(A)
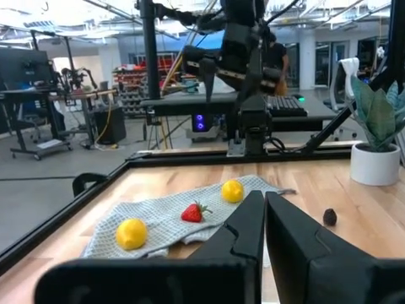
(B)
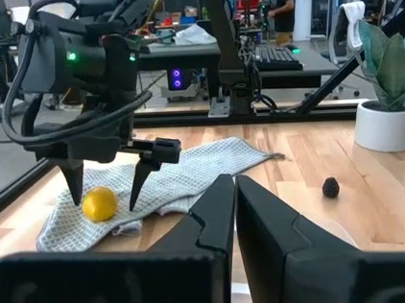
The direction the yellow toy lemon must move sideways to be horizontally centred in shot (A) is right.
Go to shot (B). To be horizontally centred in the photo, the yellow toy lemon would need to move right.
